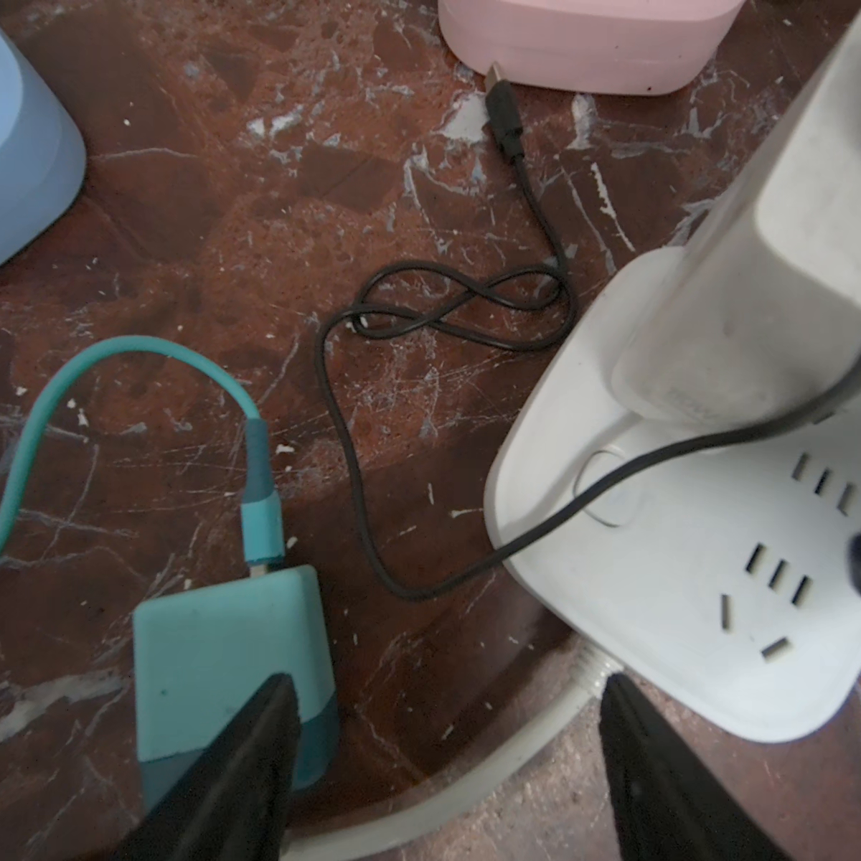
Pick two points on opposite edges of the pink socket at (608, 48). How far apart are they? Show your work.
Real size ≈ 8.6 cm
Opposite edges: (449, 48), (717, 48)
Size in pixels = 717 − 449 = 268 px
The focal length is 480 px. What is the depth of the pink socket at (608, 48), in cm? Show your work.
Depth = focal length × real size / size in pixels = 480 × 8.6 / 268 = 15.4 cm
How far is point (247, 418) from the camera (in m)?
0.135
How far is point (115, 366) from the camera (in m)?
0.147
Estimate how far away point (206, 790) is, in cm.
6.5
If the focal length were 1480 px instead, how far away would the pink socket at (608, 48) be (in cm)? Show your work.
Depth = focal length × real size / size in pixels = 1480 × 8.6 / 268 = 47.5 cm
